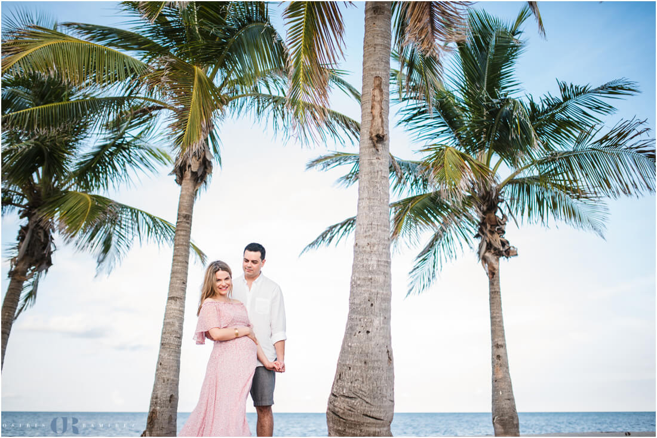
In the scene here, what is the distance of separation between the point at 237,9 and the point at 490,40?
18.0 ft

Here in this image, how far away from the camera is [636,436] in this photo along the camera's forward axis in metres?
11.4

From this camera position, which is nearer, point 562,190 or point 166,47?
point 166,47

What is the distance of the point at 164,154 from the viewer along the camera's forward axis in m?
13.3

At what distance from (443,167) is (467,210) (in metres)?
4.90

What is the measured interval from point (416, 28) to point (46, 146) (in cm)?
899

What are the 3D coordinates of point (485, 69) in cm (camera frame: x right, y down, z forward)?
(339, -323, 1094)

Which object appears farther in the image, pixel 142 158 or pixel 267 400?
pixel 142 158

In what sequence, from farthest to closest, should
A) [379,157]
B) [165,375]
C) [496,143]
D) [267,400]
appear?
[496,143]
[165,375]
[379,157]
[267,400]

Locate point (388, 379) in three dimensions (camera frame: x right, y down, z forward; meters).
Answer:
(0.55, 1.48, 4.68)

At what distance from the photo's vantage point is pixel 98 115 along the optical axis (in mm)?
9664

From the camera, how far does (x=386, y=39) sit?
5832 mm

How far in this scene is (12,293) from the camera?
11.6 m

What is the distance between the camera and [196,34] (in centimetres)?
870

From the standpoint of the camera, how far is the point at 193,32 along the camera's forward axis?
8758mm

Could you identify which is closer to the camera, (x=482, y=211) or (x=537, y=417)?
(x=482, y=211)

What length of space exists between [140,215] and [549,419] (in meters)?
66.9

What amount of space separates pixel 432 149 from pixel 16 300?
32.8 ft

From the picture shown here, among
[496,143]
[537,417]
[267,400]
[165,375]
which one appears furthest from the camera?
[537,417]

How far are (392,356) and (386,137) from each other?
7.54 ft

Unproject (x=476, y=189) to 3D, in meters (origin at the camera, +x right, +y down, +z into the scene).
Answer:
(2.97, -0.60, 10.21)

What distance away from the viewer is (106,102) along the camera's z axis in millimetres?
9508

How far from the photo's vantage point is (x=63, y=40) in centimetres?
766
